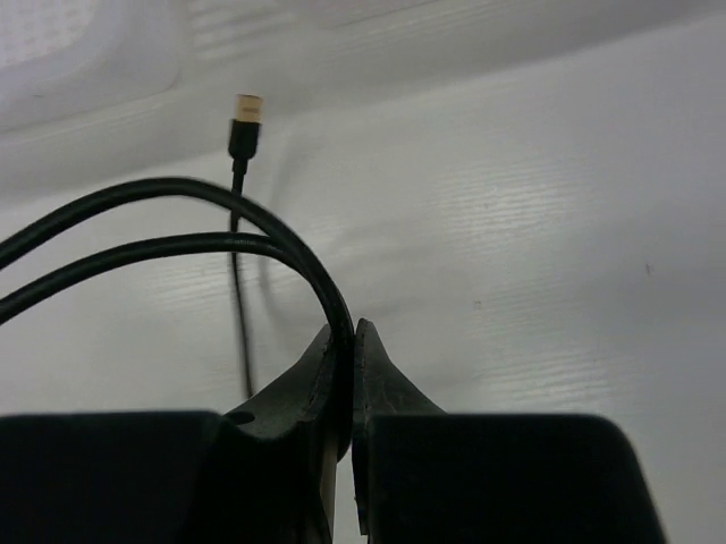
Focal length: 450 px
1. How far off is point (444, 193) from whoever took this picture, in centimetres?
25.4 centimetres
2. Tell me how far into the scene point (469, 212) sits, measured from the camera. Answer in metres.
0.252 metres
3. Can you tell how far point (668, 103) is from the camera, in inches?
9.3 inches
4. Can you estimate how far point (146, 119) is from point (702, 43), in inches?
12.5 inches
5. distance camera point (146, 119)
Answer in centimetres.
27.8 centimetres
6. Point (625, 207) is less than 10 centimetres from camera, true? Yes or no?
no
